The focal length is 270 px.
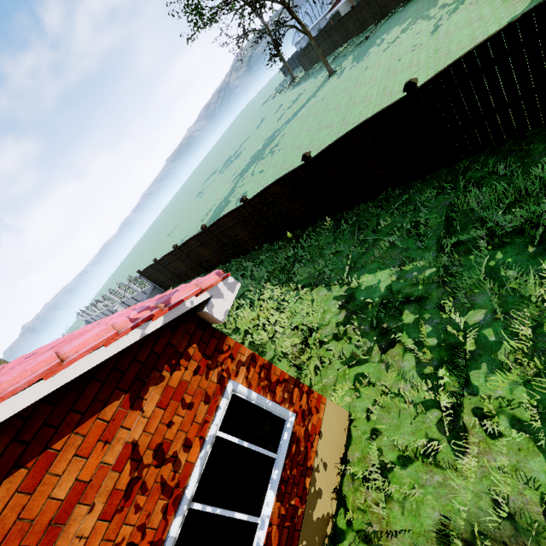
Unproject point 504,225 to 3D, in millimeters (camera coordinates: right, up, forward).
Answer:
(4494, 919, 5297)

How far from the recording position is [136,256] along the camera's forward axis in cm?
5822

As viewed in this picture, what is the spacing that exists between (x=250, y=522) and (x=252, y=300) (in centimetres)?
759

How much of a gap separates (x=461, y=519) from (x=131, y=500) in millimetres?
4003

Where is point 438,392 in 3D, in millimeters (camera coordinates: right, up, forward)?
(2733, -1970, 4520)

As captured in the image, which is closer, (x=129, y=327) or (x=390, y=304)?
(x=129, y=327)

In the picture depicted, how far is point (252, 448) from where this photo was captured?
3.77 meters

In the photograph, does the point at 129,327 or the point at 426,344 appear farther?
the point at 426,344

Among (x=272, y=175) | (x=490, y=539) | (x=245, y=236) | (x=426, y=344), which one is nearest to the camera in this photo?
(x=490, y=539)

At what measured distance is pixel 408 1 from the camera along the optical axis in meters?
22.8

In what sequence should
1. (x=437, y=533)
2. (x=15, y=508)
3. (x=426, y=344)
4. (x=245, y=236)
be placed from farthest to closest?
(x=245, y=236)
(x=426, y=344)
(x=437, y=533)
(x=15, y=508)

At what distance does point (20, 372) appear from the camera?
7.49 ft

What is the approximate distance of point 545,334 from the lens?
401 cm

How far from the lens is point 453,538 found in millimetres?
3338

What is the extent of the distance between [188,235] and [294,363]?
25761mm

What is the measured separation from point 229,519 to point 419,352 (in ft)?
13.1

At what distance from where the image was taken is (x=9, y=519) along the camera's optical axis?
217 cm

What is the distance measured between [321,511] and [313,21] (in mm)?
64789

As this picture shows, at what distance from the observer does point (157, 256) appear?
37.5 metres

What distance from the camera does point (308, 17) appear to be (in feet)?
163

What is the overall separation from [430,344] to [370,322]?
1405mm

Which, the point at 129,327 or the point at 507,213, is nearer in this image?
the point at 129,327

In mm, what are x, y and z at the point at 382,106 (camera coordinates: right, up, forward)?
(5361, 8157, 13352)
